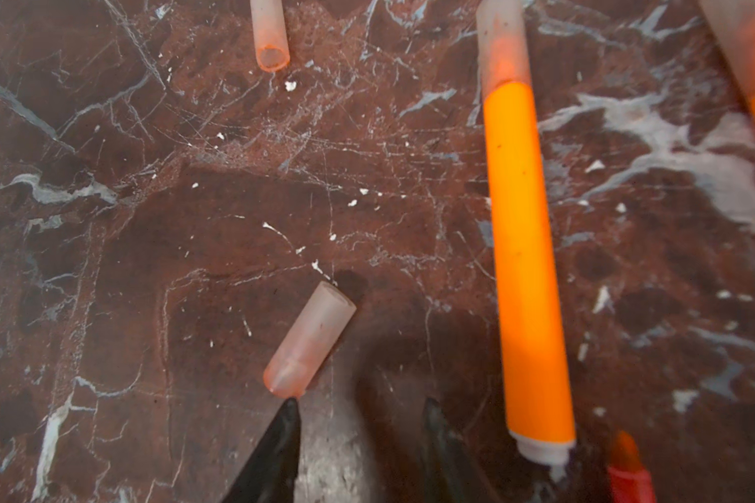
> The red pen seen at (632, 490) closer than 50 millimeters to the fingertips? Answer yes or no.
No.
> In end-effector terms, how much left/right and up/down until the tool tip points at the translucent pinkish cap seen at (270, 33)?
Shift 37 millimeters to the left and 90 millimeters up.
> How far left/right must the TCP travel to sit in line with the orange pen seen at (539, 411)?
Roughly 47 millimeters to the right for the orange pen seen at (539, 411).
> What two moves in the plane normal to the approach direction would put the TCP in line with the translucent pen cap seen at (502, 43)?
Slide 50 millimeters to the right and 87 millimeters up.
> Would moving the gripper 60 millimeters in its pointing direction leave it still before the translucent pinkish cap seen at (270, 33)? Answer yes or no.
Yes.
> Along the approach axis, how far is the translucent pen cap seen at (502, 43) ahead of the jaws?
About 61 millimeters along the axis.
> how about the orange pen seen at (539, 411), up or down from the gripper's centerline in the gripper cam?
The answer is up.
